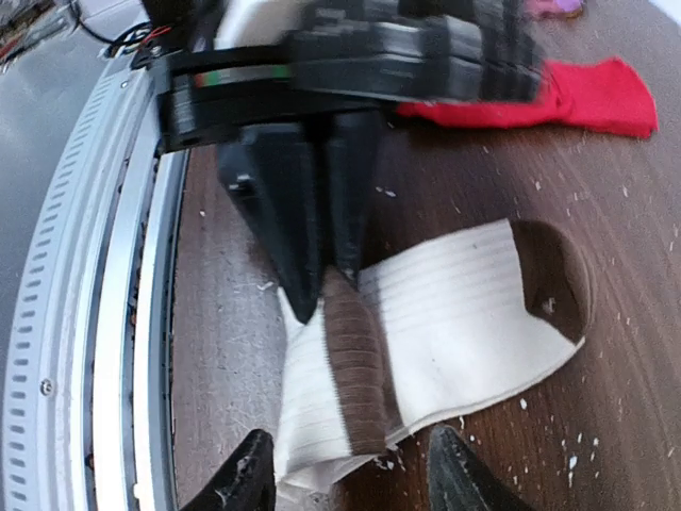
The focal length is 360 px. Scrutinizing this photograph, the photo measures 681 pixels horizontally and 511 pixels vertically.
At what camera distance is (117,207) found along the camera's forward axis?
0.212 metres

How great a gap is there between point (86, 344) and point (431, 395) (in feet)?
0.610

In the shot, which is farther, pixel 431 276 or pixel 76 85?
pixel 76 85

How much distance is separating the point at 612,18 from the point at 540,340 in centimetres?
46.3

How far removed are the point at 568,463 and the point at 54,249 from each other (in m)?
0.332

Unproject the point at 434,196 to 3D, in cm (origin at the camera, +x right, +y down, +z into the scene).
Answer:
(4.9, -3.1, 19.5)

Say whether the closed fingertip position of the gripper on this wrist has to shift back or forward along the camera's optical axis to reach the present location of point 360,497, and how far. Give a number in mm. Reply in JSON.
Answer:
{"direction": "forward", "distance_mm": 36}

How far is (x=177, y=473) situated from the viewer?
0.136 meters

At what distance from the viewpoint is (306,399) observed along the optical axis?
11.4 cm

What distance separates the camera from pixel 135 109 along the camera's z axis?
262 millimetres

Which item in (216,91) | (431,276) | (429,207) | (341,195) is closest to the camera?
(216,91)

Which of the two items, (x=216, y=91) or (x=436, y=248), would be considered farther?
(x=436, y=248)

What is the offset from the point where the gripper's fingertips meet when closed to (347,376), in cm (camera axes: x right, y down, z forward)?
(-0.1, -1.3, 2.5)

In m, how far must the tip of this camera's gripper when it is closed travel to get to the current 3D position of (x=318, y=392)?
0.026

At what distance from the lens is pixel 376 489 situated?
0.425 ft

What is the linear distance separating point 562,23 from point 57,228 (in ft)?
1.689

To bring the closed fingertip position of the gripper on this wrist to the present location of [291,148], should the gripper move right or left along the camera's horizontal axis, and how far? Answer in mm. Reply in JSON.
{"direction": "left", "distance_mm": 19}

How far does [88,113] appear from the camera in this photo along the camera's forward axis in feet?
0.891

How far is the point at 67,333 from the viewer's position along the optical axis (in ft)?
0.555

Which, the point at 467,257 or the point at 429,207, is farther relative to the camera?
the point at 429,207

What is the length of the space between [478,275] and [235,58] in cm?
12.9

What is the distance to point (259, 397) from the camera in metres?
0.152

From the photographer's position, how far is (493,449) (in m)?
0.132

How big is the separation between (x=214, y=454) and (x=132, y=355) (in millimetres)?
70

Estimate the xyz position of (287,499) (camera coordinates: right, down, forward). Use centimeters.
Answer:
(-2.5, 10.6, 13.0)

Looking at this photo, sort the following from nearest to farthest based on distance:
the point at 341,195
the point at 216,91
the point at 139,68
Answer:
the point at 216,91 < the point at 341,195 < the point at 139,68

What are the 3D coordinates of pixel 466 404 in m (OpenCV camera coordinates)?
(0.050, 0.062, 0.134)
